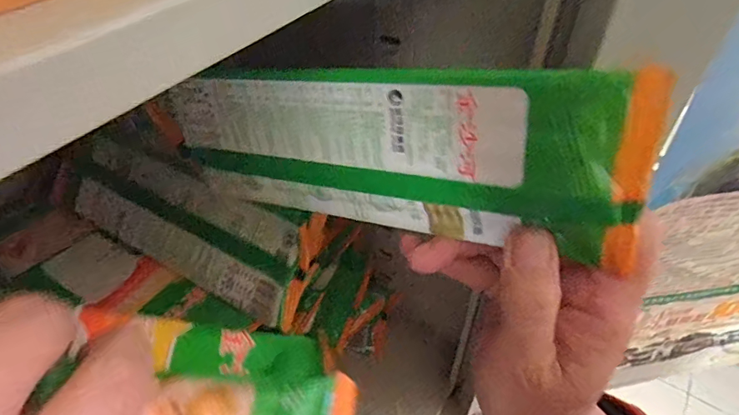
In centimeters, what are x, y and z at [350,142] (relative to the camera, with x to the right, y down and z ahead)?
(-0.8, -2.8, 19.7)

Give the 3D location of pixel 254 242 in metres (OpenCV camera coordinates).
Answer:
(-0.075, 0.023, 0.302)

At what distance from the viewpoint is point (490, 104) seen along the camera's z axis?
0.524ft

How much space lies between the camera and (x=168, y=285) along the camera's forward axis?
0.315 metres

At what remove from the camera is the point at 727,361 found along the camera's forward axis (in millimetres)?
455

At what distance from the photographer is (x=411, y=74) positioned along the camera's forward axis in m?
0.173

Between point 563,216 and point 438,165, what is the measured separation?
0.049 metres

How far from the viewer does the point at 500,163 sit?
0.168 m

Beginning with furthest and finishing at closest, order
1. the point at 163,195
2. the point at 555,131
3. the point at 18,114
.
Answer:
the point at 163,195 > the point at 555,131 > the point at 18,114

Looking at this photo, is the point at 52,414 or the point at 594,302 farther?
the point at 594,302

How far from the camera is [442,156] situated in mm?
178

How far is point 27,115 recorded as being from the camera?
0.285 ft

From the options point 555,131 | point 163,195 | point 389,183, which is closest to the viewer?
point 555,131

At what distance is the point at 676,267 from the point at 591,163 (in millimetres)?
228

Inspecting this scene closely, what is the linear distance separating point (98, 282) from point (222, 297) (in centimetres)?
8.9

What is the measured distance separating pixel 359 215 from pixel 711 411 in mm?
1636

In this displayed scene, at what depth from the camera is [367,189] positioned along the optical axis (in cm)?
20.6

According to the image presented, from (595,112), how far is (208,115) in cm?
17.4

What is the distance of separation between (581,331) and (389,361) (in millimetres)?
305

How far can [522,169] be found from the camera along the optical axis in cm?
16.5

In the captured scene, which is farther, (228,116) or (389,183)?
(228,116)

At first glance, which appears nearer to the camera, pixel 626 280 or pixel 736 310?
pixel 626 280

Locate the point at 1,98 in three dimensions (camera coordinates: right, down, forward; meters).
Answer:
(-0.065, -0.019, 0.082)
